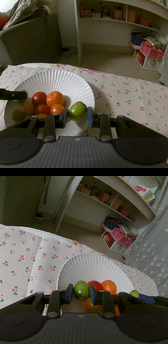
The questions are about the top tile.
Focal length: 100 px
closer: the pink basket at column 151, row 51 or the white ribbed plate at column 65, row 82	white ribbed plate
the larger green fruit at column 77, row 112 vs the grey armchair at column 26, row 38 farther	grey armchair
farther from viewpoint pixel column 150, row 97 vs pixel column 118, row 18	pixel column 118, row 18
the white ribbed plate at column 65, row 82 ↔ the pink basket at column 151, row 51 distance (centimetres)	93
camera-to-pixel column 50, row 82 distance (centimetres)	25
deeper of pixel column 29, row 97 and pixel column 49, row 36	pixel column 49, row 36
